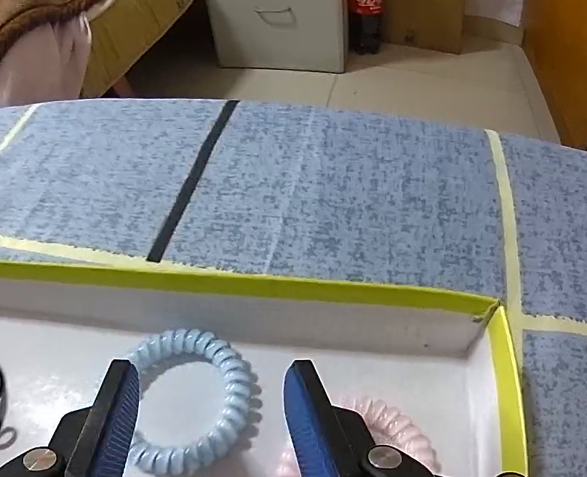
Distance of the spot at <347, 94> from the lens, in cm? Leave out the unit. 118.2
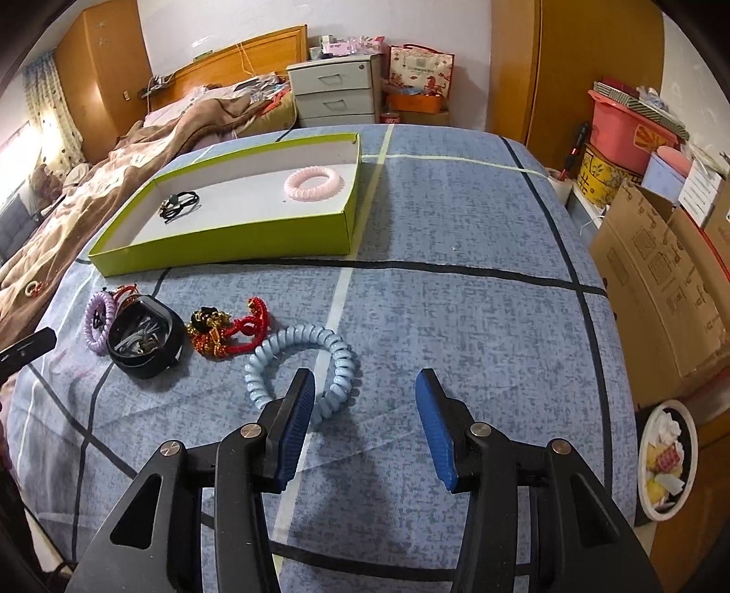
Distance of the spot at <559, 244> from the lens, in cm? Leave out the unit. 17.3
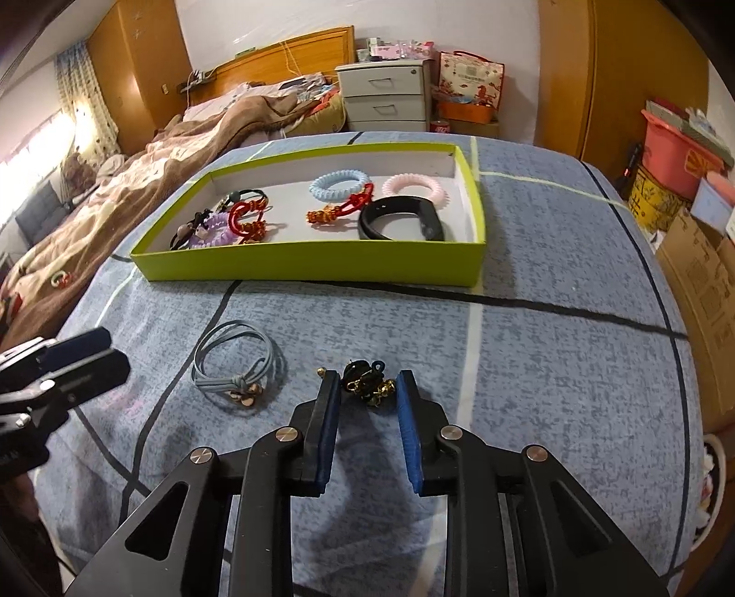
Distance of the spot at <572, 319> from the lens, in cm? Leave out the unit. 13.2
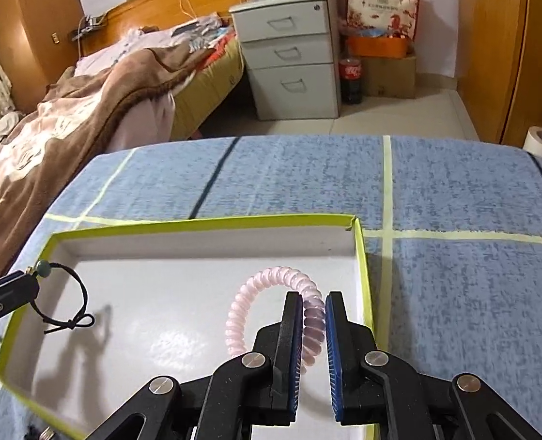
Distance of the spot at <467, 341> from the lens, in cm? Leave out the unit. 12.8
